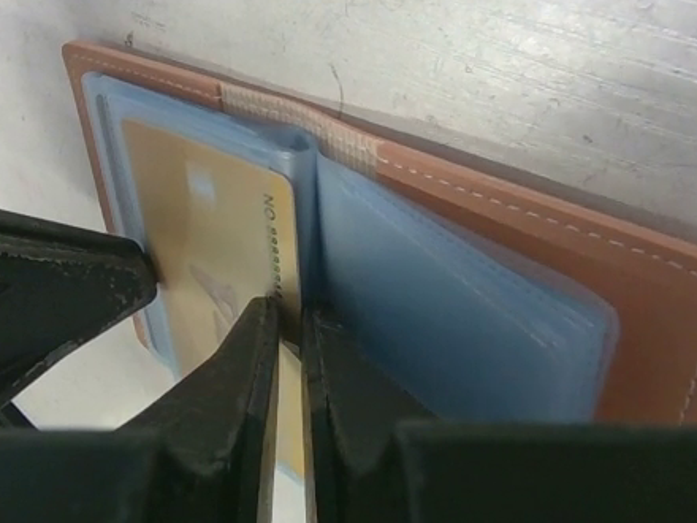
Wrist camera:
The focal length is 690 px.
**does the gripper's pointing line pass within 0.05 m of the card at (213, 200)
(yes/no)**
Yes

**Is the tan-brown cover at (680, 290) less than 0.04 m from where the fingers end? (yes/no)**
No

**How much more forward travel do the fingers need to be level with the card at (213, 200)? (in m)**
The card at (213, 200) is 0.019 m ahead.

